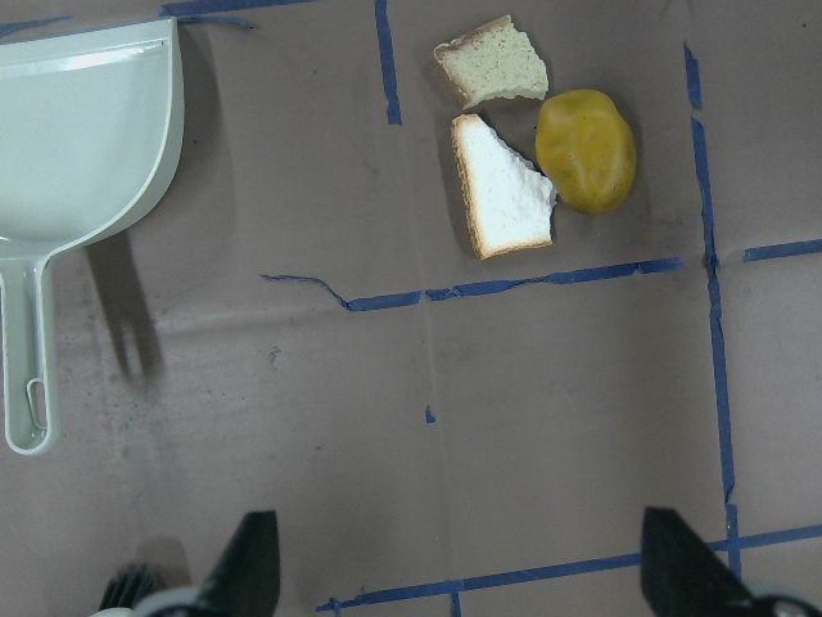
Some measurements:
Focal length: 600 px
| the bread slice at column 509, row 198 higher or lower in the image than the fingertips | higher |
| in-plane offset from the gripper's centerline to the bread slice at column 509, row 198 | right by 2 inches, then up by 4 inches |
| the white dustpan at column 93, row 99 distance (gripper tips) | 17 inches |
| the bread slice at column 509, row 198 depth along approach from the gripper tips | 12 inches |
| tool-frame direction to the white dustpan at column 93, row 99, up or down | up |
